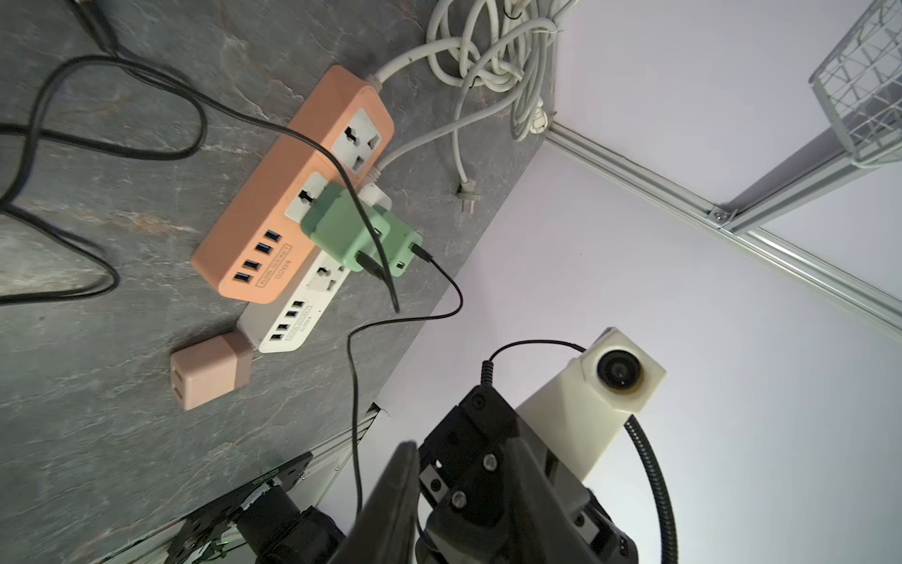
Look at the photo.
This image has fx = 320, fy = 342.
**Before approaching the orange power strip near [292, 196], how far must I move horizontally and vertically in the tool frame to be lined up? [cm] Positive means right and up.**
(-10.4, 4.1)

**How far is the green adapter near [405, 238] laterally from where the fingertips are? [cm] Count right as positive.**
-4.0

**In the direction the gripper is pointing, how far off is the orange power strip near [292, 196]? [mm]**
141

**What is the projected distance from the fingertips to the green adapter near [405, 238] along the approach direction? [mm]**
184

